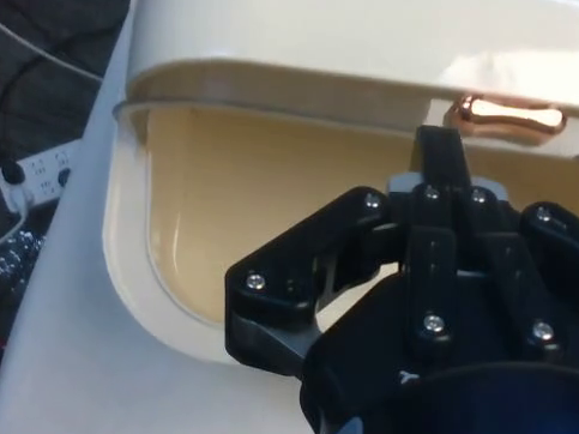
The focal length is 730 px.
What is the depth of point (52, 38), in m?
1.366
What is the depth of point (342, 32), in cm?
28.6
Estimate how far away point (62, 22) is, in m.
1.370
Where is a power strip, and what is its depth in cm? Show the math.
Position in the image: (47, 168)
Edges: (36, 155), (53, 200)
Apparent span = √((53 - 36)² + (200 - 155)²) = 48 px
Real span ≈ 8.9 cm
Depth = focal length · real span / apparent span = 730 · 8.9 / 48 = 135.4 cm
